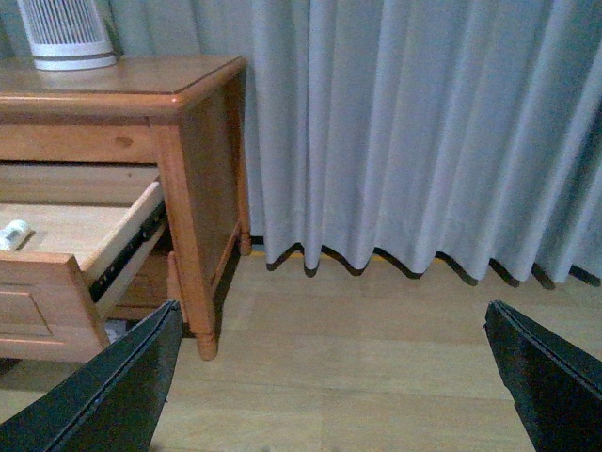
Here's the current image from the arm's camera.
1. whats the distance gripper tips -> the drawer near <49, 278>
12.7 in
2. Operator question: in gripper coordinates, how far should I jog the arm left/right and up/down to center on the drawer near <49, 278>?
9.1 in to the left; 5.1 in down
